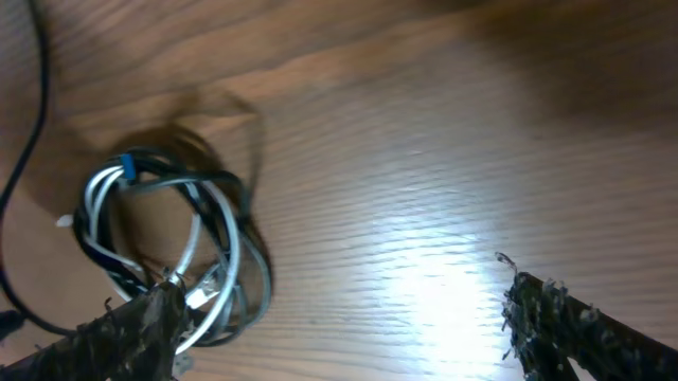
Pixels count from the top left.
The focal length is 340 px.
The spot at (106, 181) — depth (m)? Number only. 0.226
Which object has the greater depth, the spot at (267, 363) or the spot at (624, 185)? spot at (267, 363)
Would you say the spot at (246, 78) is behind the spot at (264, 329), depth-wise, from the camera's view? No
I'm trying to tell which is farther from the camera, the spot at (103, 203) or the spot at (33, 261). spot at (33, 261)
